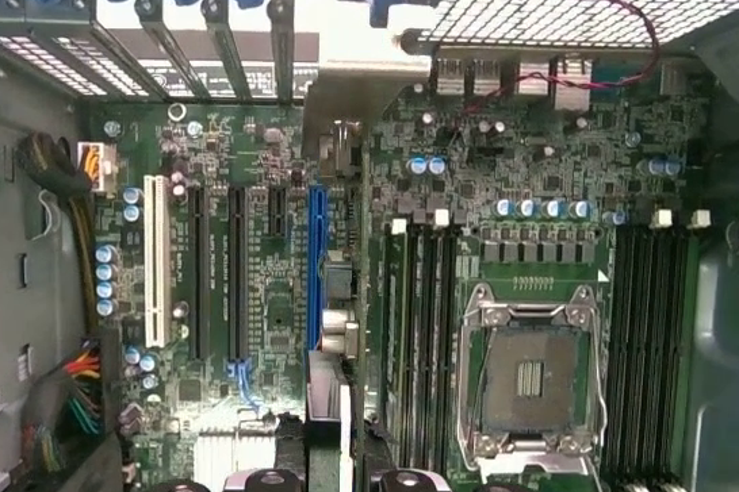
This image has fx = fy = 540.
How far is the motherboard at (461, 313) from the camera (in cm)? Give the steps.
Physical span ~ 30.8 cm
Endpoints: (99, 313), (685, 313)
Apparent span = 685 - 99 = 586 px
Depth = focal length * physical span / apparent span = 540 * 30.8 / 586 = 28.4 cm
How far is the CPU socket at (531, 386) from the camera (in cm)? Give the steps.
Physical span ~ 8.7 cm
Endpoints: (531, 303), (531, 466)
Apparent span = 466 - 303 = 163 px
Depth = focal length * physical span / apparent span = 540 * 8.7 / 163 = 28.8 cm
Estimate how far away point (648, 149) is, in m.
0.279
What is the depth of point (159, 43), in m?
0.186
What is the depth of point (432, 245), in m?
0.275
